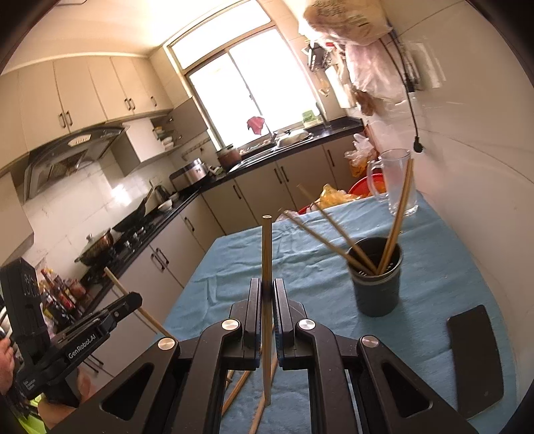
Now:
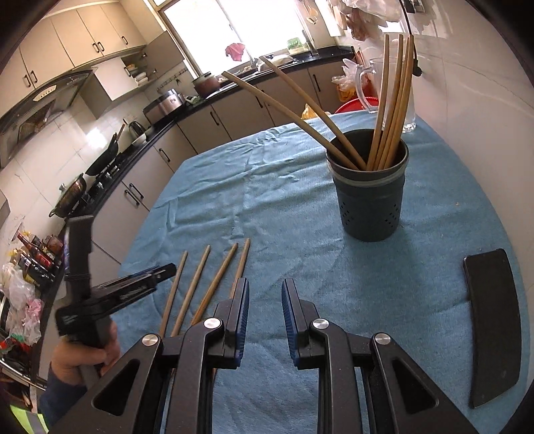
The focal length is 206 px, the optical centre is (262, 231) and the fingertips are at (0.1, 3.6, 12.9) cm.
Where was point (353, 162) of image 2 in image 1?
[365, 266]
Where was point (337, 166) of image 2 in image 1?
[353, 271]
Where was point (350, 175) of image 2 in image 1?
[363, 278]
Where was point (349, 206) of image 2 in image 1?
[362, 296]
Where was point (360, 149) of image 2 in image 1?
[370, 252]
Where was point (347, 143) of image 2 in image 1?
[360, 252]
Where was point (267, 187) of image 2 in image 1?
[297, 274]
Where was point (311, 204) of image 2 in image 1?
[333, 290]
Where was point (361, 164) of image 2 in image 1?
[371, 267]
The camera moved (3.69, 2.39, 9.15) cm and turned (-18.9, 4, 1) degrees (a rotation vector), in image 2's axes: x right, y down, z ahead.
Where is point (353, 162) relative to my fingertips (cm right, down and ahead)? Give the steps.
Same point in image 1: (365, 266)
Lens distortion: too large to triangulate
Estimated depth ≈ 19.5 cm
Right of the camera ≈ 9.7 cm
Down from the camera ≈ -7.3 cm
From the fingertips = (right, down, depth) − fingertips = (9.7, -7.3, 19.5) − (0.1, 3.6, 12.9) = (9.6, -10.9, 6.6) cm
If I closed now, would that point be between the fingertips? no
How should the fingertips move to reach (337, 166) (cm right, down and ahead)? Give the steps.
Same point in image 1: (353, 271)
Lens distortion: too large to triangulate
Estimated depth ≈ 16.0 cm
Right of the camera ≈ 6.4 cm
Down from the camera ≈ -5.5 cm
From the fingertips = (right, down, depth) − fingertips = (6.4, -5.5, 16.0) − (0.1, 3.6, 12.9) = (6.3, -9.1, 3.1) cm
If I closed now, would that point be between the fingertips? no
